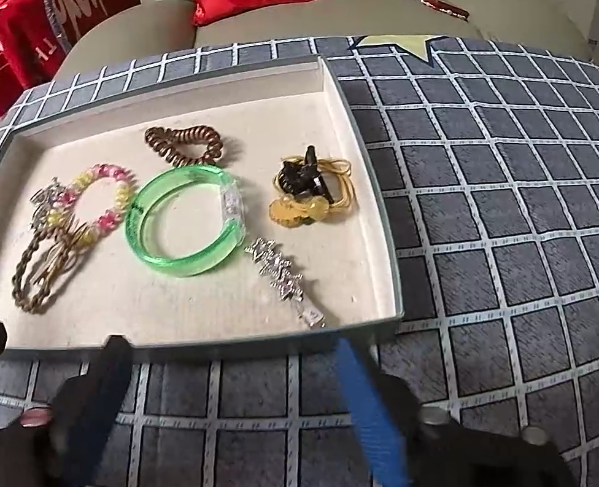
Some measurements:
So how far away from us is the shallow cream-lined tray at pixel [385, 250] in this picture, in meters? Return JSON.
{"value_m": 0.18}
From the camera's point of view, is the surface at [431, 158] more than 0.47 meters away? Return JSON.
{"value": false}
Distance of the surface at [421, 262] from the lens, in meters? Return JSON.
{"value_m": 0.21}
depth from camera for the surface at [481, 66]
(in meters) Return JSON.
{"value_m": 0.31}
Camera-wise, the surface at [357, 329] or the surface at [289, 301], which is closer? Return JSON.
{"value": "surface at [357, 329]"}
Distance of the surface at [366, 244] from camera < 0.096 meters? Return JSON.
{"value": false}
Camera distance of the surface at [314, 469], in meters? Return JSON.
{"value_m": 0.15}
